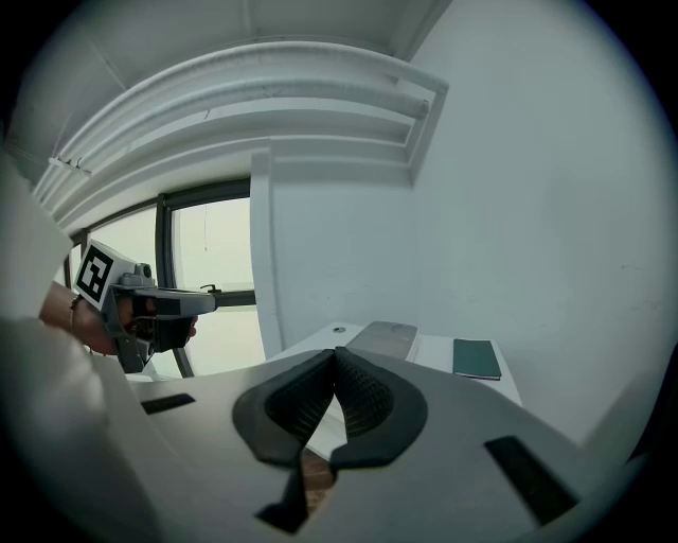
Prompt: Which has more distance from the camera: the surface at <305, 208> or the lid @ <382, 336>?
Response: the surface at <305, 208>

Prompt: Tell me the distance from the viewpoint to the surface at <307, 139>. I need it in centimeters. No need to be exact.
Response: 85 cm

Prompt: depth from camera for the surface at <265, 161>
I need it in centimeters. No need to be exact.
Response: 77 cm

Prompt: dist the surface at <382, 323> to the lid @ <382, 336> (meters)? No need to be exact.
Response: 0.11 m

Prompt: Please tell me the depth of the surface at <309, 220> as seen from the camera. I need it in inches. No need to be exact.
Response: 35 in

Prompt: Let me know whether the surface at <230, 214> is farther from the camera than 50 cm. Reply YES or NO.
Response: YES

